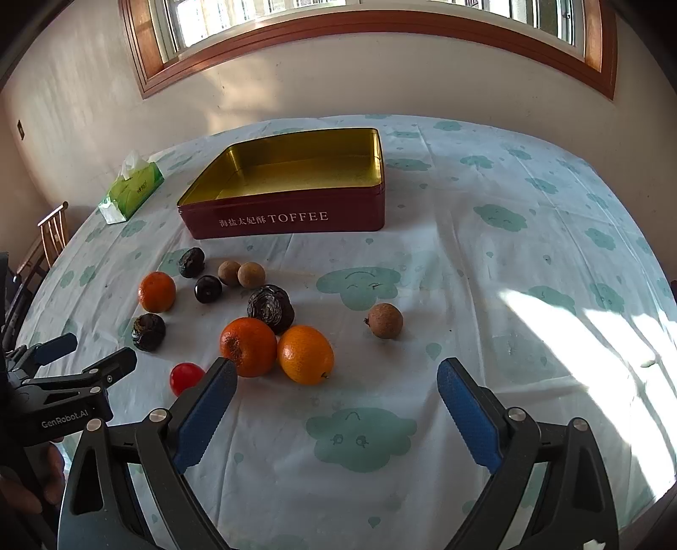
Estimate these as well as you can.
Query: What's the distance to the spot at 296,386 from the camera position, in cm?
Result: 17.1 centimeters.
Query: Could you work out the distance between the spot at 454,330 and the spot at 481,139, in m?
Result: 0.442 meters.
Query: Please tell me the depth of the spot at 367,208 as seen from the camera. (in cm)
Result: 23.3 centimeters.
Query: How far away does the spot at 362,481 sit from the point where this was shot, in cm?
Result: 12.7 centimeters.
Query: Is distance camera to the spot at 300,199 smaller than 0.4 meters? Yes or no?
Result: Yes.
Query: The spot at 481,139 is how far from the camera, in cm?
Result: 39.9 centimeters.
